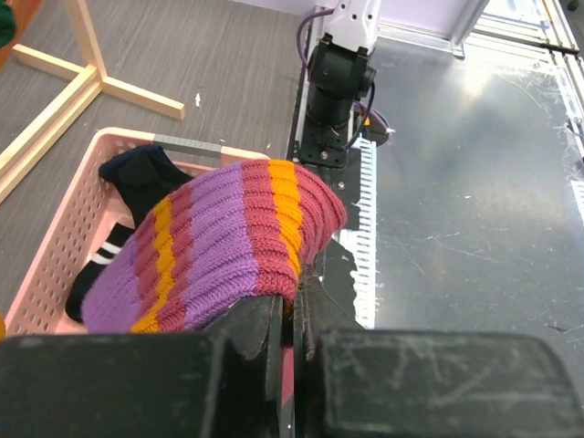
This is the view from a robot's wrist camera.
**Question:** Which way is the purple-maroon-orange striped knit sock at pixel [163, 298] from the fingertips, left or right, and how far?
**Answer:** left by 3.8 centimetres

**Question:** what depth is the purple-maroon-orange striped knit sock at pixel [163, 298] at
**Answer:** 12.1 centimetres

